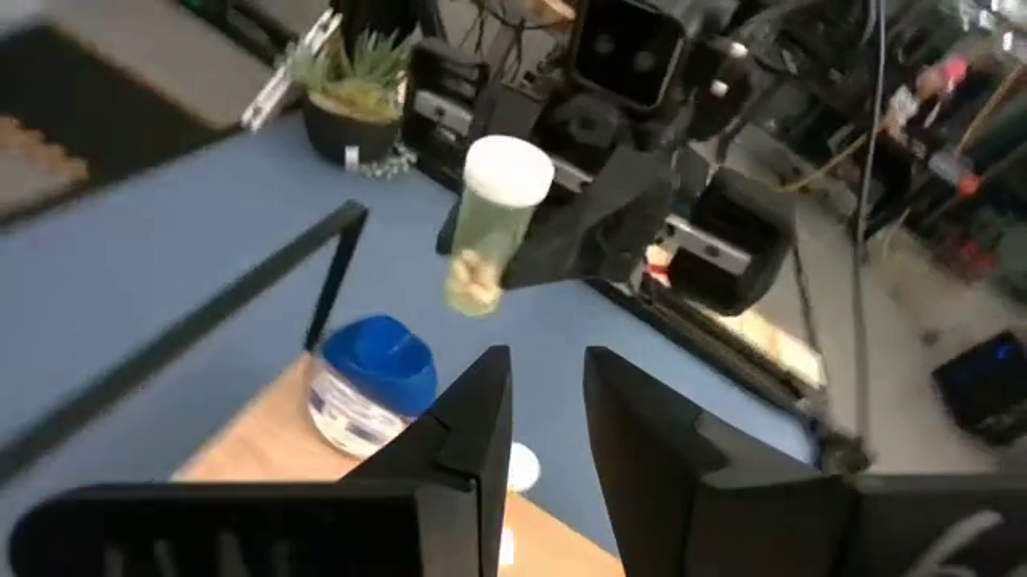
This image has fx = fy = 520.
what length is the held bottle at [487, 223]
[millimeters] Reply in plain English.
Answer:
The overall length of the held bottle at [487, 223] works out to 60 mm.
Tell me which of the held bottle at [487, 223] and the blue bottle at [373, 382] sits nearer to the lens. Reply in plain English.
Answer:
When the held bottle at [487, 223] and the blue bottle at [373, 382] are compared by distance to the camera, the closer is the held bottle.
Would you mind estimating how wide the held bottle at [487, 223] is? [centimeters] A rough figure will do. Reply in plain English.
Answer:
The breadth of the held bottle at [487, 223] is about 2 cm.
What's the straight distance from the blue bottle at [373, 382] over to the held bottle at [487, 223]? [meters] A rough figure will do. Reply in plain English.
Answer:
The 3D distance between the blue bottle at [373, 382] and the held bottle at [487, 223] comes to 0.14 m.
